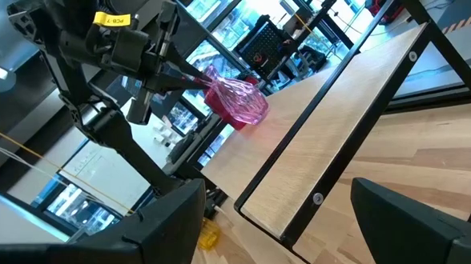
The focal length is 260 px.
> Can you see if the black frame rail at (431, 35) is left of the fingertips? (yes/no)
no
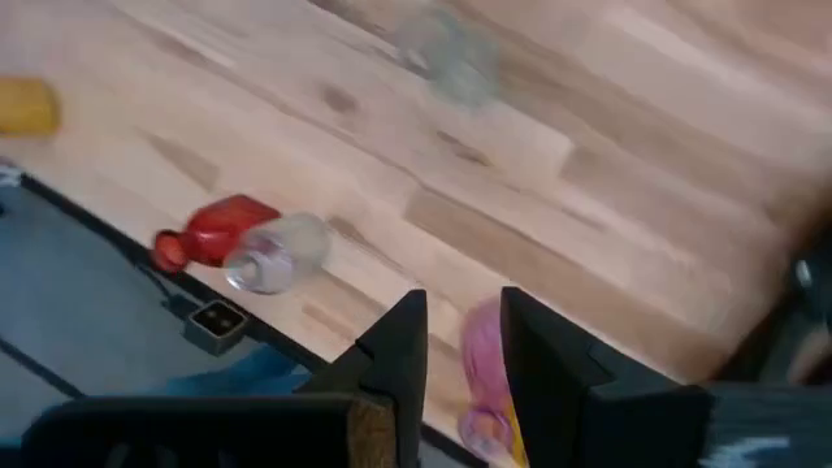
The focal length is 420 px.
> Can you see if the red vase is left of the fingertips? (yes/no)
yes
